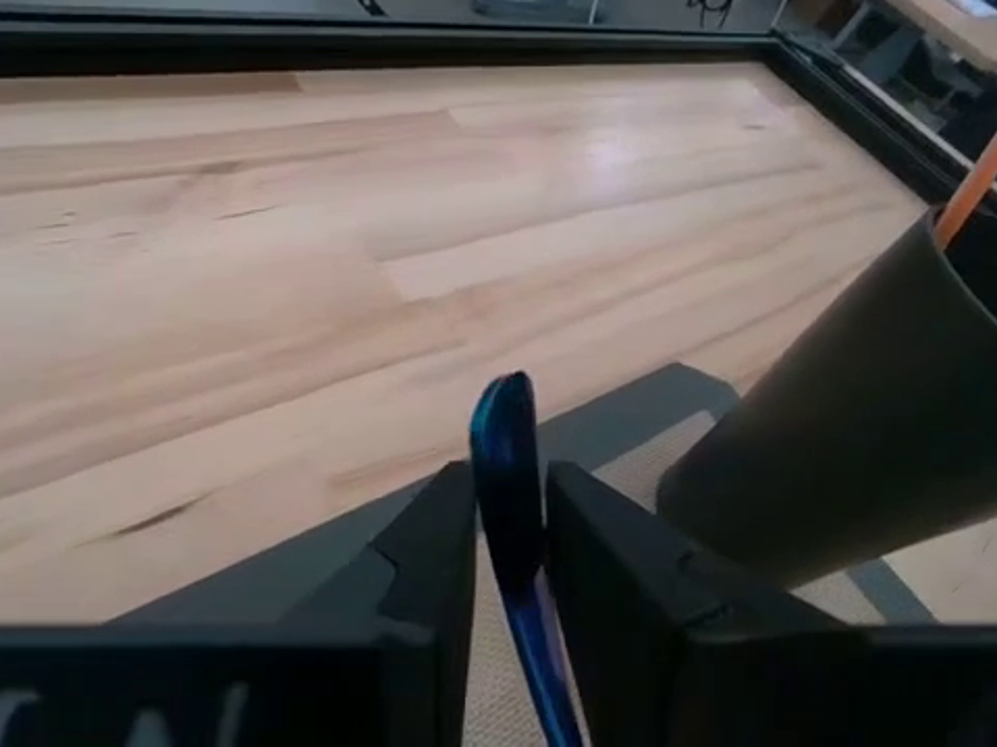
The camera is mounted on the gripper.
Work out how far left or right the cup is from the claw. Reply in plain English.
For the cup: 97 mm right.
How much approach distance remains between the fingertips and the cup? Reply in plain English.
It's 58 mm.
